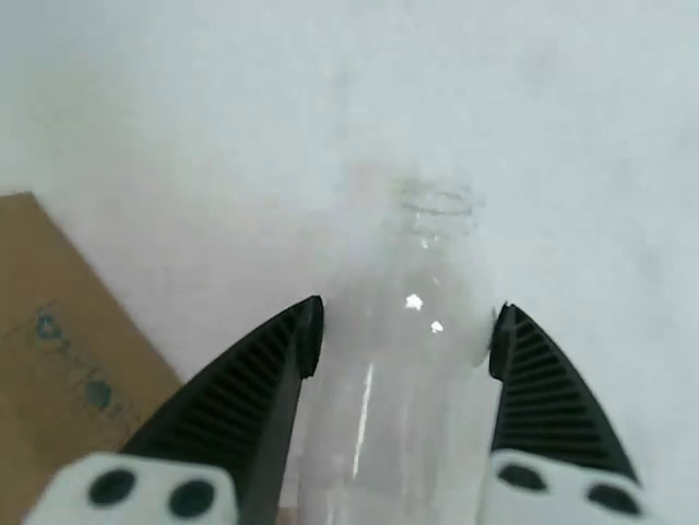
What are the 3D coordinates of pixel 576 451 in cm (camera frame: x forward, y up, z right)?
(8.2, -3.1, 3.6)

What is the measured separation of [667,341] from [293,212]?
119mm

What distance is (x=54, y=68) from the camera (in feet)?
0.475

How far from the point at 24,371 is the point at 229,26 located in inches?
4.15

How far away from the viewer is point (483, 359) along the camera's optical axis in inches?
6.03

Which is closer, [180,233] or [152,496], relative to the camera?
[152,496]

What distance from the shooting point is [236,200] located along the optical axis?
0.149 metres

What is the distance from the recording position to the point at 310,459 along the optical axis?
0.167m

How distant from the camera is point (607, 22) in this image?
0.125 meters

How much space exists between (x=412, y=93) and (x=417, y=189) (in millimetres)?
27

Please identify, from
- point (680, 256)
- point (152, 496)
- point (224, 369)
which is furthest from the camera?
point (680, 256)

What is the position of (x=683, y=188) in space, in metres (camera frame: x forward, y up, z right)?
(0.137, 0.021, 0.090)

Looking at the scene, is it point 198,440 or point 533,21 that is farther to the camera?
point 533,21

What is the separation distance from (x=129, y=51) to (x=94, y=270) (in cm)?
6.9

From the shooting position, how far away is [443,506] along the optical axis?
16.6cm

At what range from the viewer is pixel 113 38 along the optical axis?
5.51 inches

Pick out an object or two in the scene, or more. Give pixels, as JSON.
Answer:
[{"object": "clear bottle", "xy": [421, 328]}]

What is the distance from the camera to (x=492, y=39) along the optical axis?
0.429 ft
